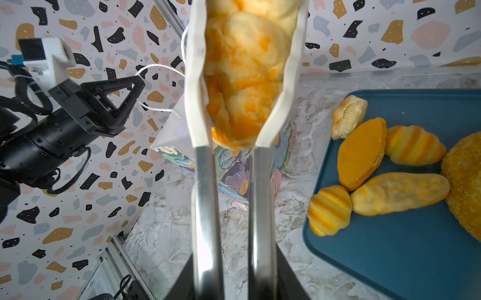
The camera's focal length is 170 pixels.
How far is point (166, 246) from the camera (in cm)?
48.6
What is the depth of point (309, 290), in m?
0.30
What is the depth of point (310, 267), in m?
0.31
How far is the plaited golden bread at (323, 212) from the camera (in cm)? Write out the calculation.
Physical span ≈ 7.6 cm
Endpoints: (308, 217), (351, 205)
Span in the image = √((351 − 308)² + (217 − 205)²) = 45 px
Distance from the camera = focal length × physical span ÷ span in the image = 170 × 7.6 ÷ 45 = 28.7 cm
